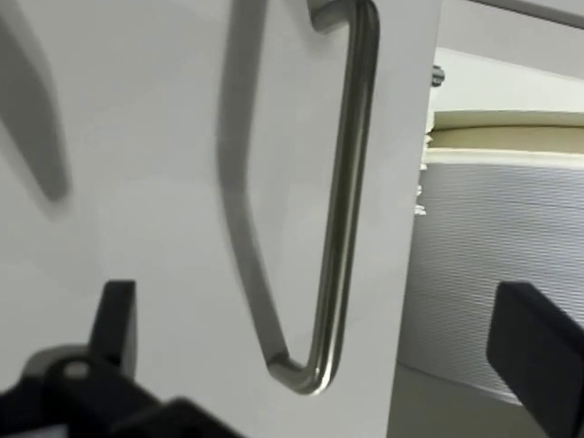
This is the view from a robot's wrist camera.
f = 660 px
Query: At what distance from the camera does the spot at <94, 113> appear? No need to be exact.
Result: 18 centimeters
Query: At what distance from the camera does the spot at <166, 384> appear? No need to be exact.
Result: 19 centimeters
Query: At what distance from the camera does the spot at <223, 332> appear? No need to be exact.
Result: 19 centimeters
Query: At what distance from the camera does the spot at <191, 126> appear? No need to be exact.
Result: 19 centimeters
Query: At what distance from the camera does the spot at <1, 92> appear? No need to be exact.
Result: 17 centimeters
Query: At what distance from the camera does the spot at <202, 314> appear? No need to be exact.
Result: 19 centimeters
